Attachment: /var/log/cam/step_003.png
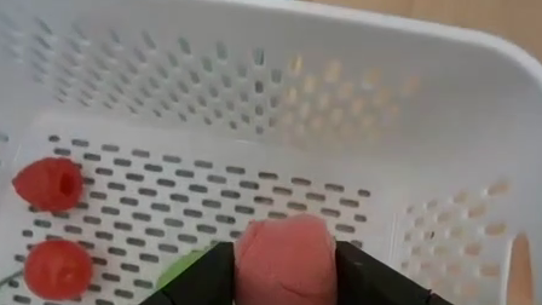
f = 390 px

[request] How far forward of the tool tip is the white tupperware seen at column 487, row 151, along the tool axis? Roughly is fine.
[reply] The white tupperware seen at column 487, row 151: 12 mm.
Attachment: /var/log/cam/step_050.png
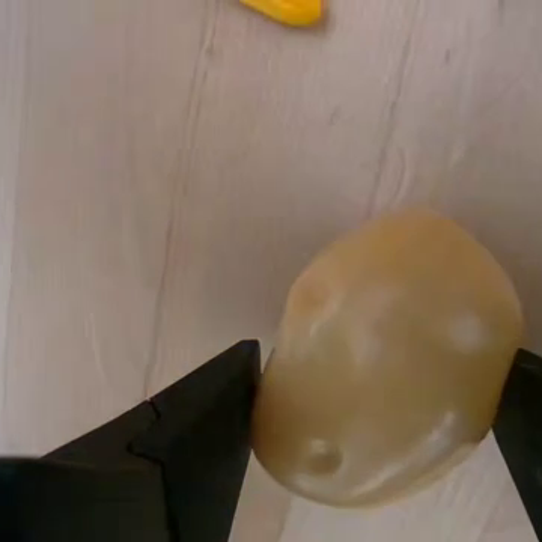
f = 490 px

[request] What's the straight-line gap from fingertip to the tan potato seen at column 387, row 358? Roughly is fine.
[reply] I estimate 33 mm.
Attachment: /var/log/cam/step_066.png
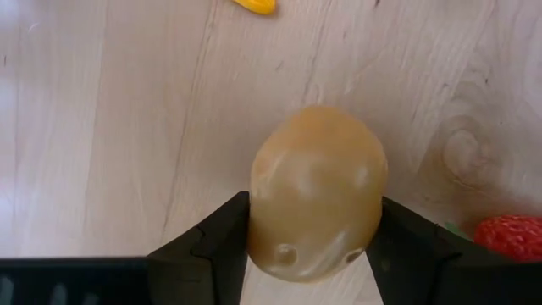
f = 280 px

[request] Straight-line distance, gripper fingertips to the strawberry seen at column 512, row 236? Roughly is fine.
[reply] 69 mm away.
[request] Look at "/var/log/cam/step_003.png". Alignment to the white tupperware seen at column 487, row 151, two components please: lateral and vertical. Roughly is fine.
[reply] Correction is 58 mm right and 28 mm up.
